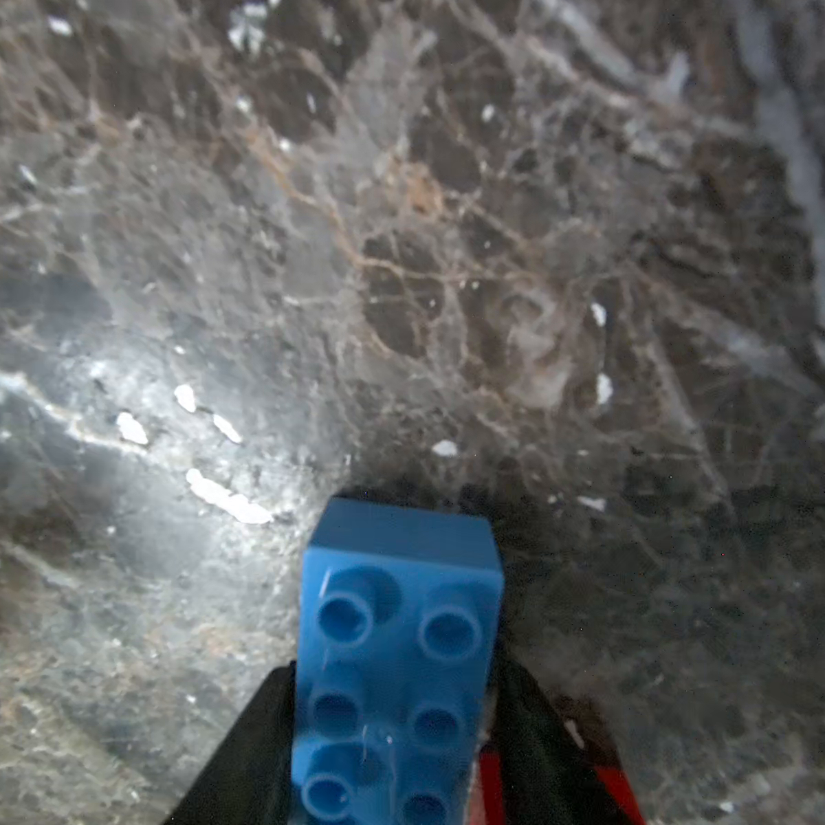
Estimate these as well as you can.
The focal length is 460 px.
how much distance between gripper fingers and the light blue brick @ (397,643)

Looks like 0.8 inches.

